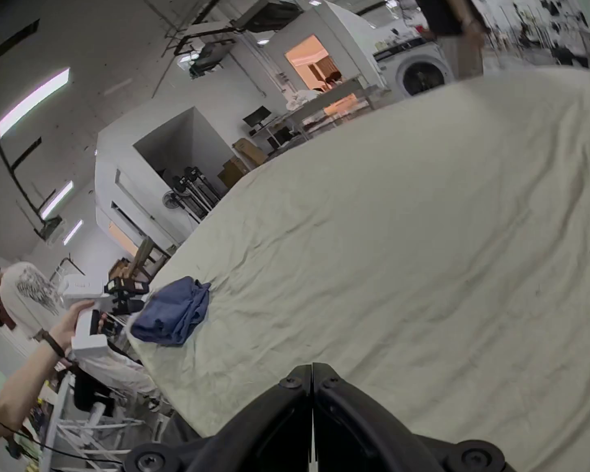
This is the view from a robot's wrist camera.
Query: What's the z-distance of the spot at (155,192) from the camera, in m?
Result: About 4.177 metres.
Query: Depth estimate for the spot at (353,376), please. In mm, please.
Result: That's 175 millimetres.
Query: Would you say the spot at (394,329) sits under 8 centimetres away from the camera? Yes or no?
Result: no
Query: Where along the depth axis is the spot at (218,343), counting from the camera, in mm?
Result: 333 millimetres.
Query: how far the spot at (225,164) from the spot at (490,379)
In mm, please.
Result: It's about 6274 millimetres.
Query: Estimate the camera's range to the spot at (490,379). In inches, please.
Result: Maybe 3.9 inches.
